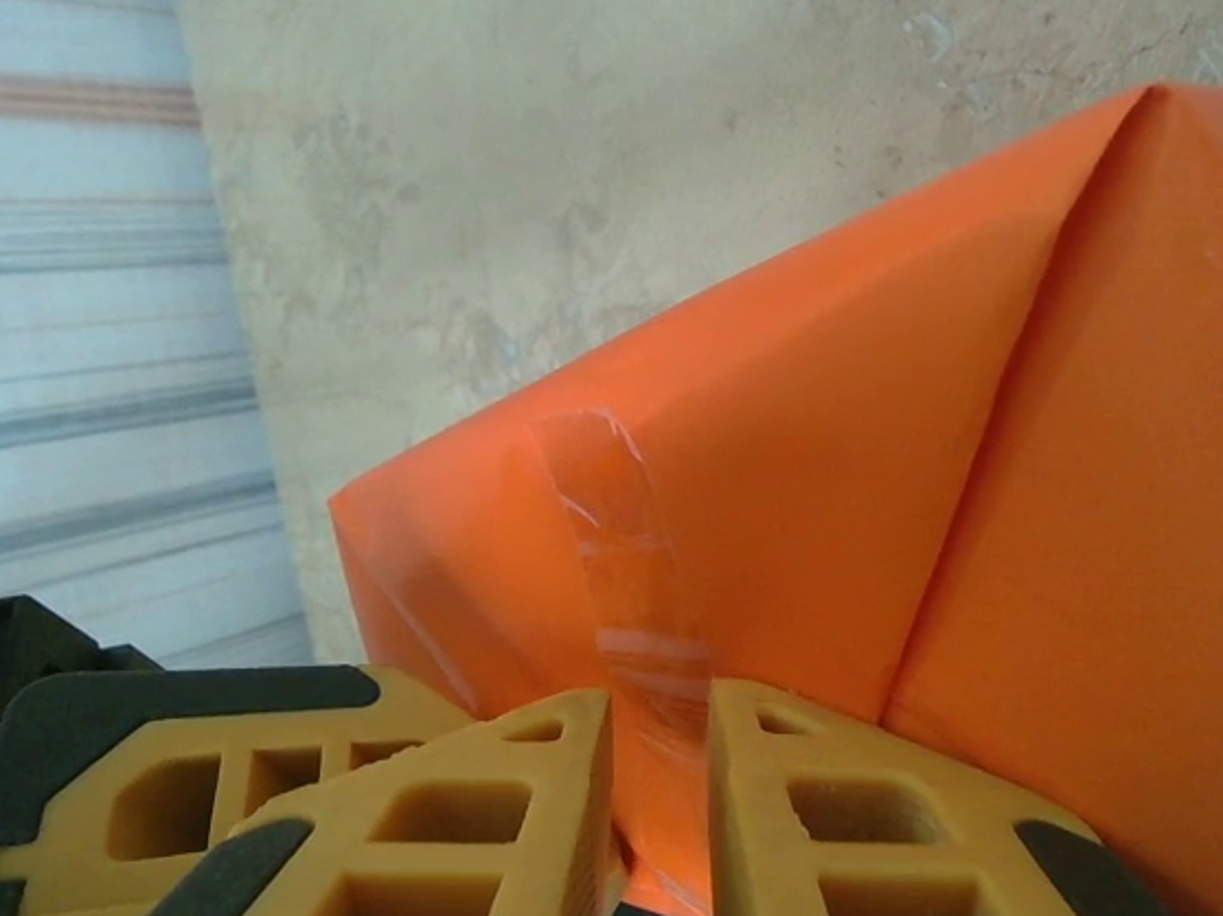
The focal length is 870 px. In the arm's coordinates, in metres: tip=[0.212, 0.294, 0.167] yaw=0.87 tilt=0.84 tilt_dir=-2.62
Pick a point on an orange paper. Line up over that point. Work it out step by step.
Orange paper: at (1193, 441)
Spot straight below the gripper: (682, 716)
Offset right in the image ≈ 0.045 m
Offset up in the image ≈ 0.039 m
Image right, in the arm's axes = (cos(yaw), sin(yaw)) = (cos(0.87), sin(0.87)) = (0.645, 0.764)
Image up, in the arm's axes = (-sin(yaw), cos(yaw)) = (-0.764, 0.645)
Move = offset right × image right + offset up × image up = 0.045 × (0.645, 0.764) + 0.039 × (-0.764, 0.645) = (-0.001, 0.060) m
Goal = tip + move = (0.212, 0.294) + (-0.001, 0.060) = (0.211, 0.354) m
Distance to move = √((-0.001)² + 0.060²) = 0.060 m
Lined up already (within 0.02 m)? 0.060 ≥ 0.02, so no
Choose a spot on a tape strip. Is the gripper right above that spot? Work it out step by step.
Tape strip: at (614, 531)
Spot straight below the gripper: (682, 716)
Offset right in the image ≈ -0.008 m
Offset up in the image ≈ 0.021 m
Image right, in the arm's axes = (cos(yaw), sin(yaw)) = (cos(0.87), sin(0.87)) = (0.645, 0.764)
Image up, in the arm's axes = (-sin(yaw), cos(yaw)) = (-0.764, 0.645)
Move = offset right × image right + offset up × image up = -0.008 × (0.645, 0.764) + 0.021 × (-0.764, 0.645) = (-0.021, 0.007) m
Goal = tip + move = (0.212, 0.294) + (-0.021, 0.007) = (0.191, 0.301) m
Distance to move = √((-0.021)² + 0.007²) = 0.022 m
Lined up (within 0.02 m)? 0.022 ≥ 0.02, so no
